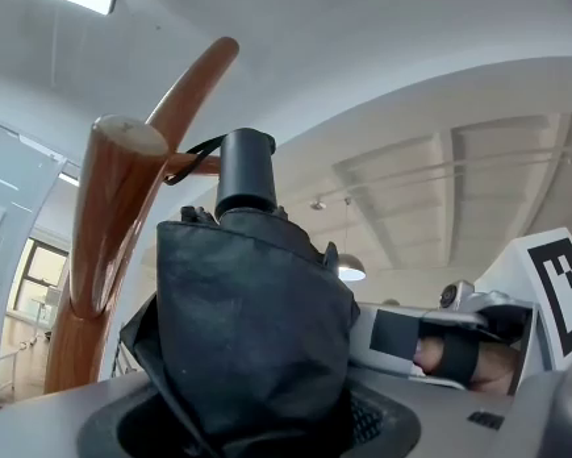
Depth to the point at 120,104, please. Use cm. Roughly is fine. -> 174 centimetres
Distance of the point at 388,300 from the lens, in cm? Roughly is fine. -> 496 centimetres
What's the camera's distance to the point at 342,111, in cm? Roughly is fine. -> 72 centimetres
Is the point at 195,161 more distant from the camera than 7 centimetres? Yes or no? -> Yes
